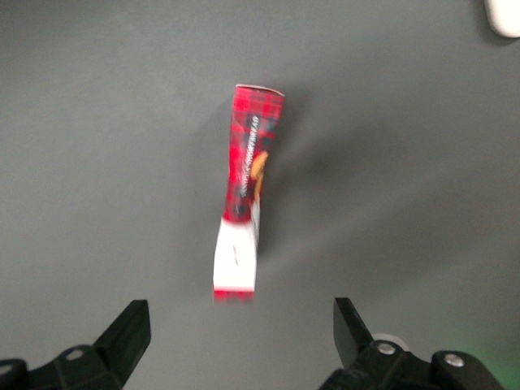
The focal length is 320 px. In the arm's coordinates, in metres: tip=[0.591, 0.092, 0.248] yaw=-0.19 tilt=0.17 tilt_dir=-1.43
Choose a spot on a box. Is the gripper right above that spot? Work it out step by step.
Box: at (248, 179)
Spot straight below the gripper: (239, 210)
Gap right in the image ≈ 0.008 m
Gap up in the image ≈ 0.028 m
Image right, in the arm's axes = (cos(yaw), sin(yaw)) = (cos(-0.19), sin(-0.19)) = (0.982, -0.189)
Image up, in the arm's axes = (-sin(yaw), cos(yaw)) = (0.189, 0.982)
Move = gap right * image right + gap up * image up = 0.008 * (0.982, -0.189) + 0.028 * (0.189, 0.982) = (0.013, 0.026) m
New position = tip + move = (0.591, 0.092) + (0.013, 0.026) = (0.604, 0.118) m
Distance to move = sqrt(0.013^2 + 0.026^2) = 0.029 m
Lined up (within 0.02 m)? 0.029 >= 0.02, so no
